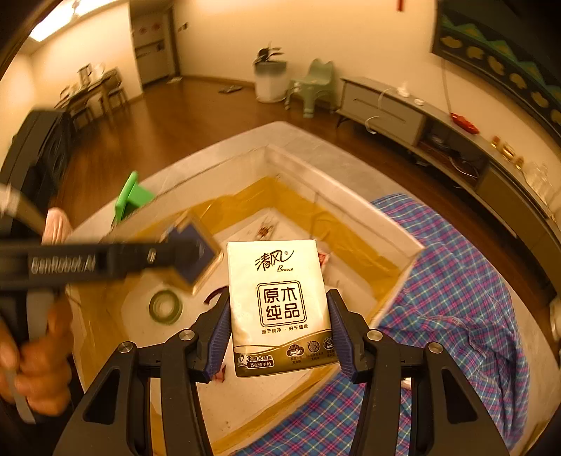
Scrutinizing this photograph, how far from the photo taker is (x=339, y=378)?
198mm

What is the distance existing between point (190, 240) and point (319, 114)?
196.8 cm

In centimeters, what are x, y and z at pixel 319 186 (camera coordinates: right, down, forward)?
(4.3, -5.5, 22.6)

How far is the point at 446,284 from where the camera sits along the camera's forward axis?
255 millimetres

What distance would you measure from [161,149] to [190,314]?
1.65m

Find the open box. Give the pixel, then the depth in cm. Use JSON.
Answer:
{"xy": [403, 253], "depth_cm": 18.1}

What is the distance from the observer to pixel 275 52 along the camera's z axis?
1.52m

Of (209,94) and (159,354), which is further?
(209,94)

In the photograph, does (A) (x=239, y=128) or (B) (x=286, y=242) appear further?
(A) (x=239, y=128)

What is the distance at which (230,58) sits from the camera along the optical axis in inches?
87.21

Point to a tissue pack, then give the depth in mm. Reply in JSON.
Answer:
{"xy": [281, 305], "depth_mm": 102}

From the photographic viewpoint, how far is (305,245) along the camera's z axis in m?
0.12

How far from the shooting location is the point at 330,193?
0.22m

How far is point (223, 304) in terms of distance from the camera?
3.81 inches

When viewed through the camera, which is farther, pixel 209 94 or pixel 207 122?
pixel 209 94

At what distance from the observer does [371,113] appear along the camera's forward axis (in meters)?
1.19

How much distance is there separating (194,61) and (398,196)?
4.44 meters

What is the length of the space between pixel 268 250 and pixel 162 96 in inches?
149.95

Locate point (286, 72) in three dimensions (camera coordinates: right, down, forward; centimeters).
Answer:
(6.5, -172.1, 176.0)
